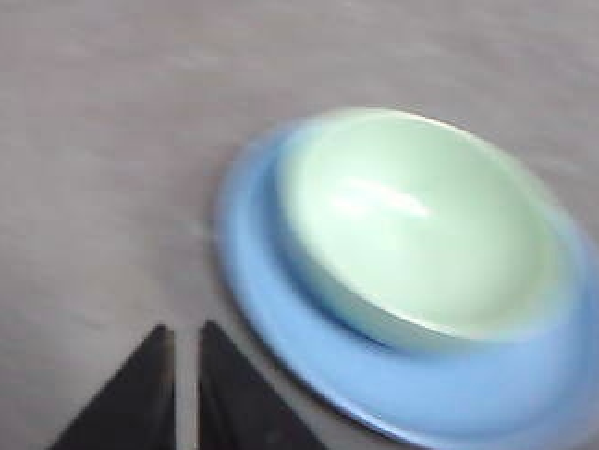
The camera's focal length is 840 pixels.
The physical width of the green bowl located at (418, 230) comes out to 14 cm.
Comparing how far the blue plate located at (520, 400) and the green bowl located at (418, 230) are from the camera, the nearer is the blue plate.
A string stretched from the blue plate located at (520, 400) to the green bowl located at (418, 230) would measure 10 cm.
